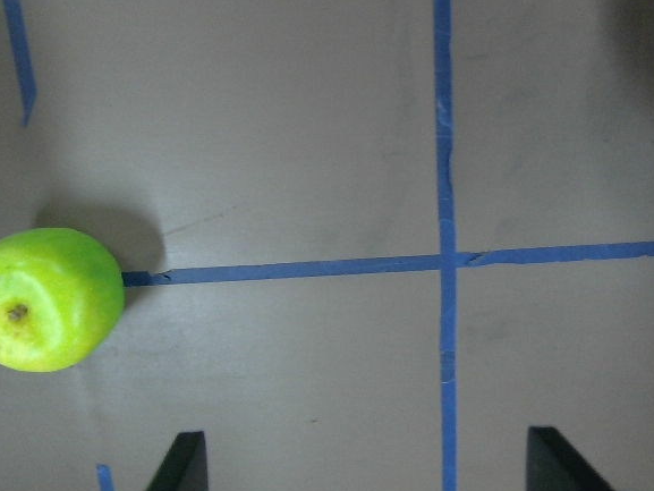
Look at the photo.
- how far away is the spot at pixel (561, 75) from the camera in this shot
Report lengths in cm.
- 29.7 centimeters.
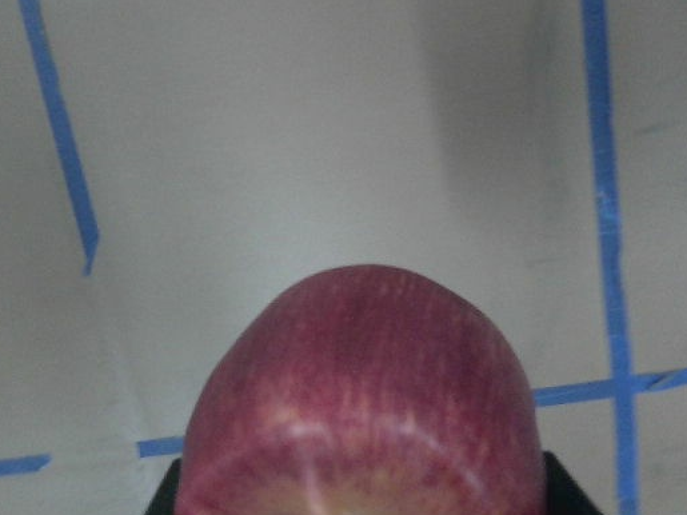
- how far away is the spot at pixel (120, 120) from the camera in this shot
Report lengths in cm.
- 28.3 centimeters.
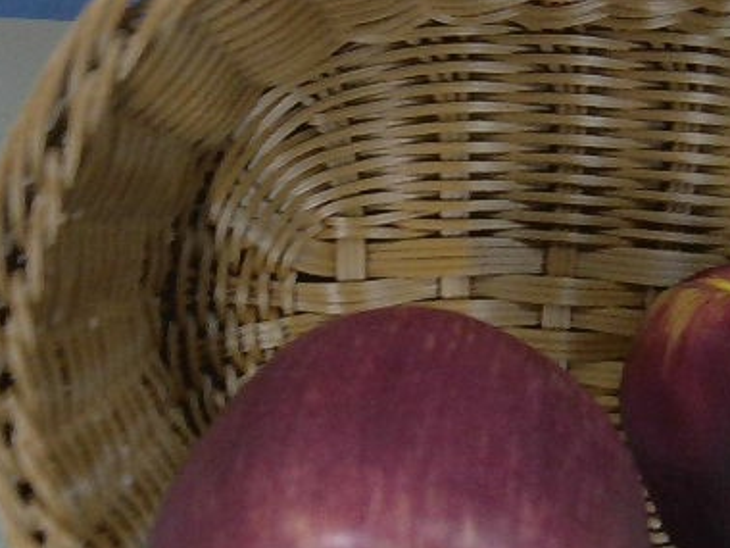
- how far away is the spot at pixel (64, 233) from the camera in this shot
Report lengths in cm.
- 19.7 centimeters.
